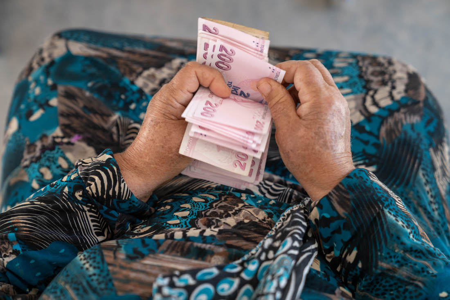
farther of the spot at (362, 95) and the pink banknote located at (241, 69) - The spot at (362, 95)
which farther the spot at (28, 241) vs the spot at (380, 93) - The spot at (380, 93)
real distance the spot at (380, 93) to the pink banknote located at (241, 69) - 7.8 inches
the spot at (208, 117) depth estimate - 15.7 inches
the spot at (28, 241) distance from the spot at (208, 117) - 7.2 inches
